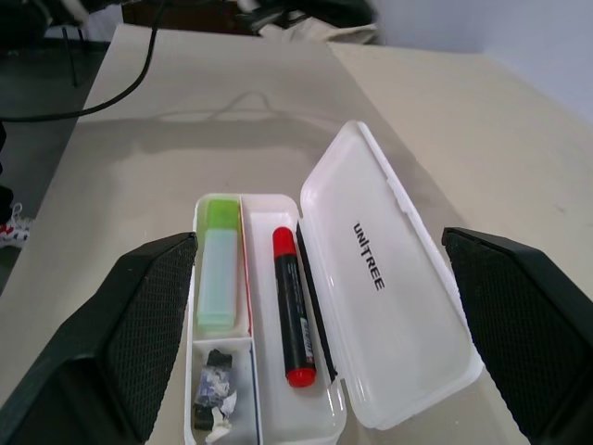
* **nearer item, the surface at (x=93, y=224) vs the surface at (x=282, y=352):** surface at (x=282, y=352)
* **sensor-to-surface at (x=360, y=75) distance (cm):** 63.3
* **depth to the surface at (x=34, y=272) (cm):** 26.2
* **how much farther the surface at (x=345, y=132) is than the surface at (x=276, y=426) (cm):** 7.1
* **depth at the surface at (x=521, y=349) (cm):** 6.9
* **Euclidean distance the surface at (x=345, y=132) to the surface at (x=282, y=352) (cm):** 16.5
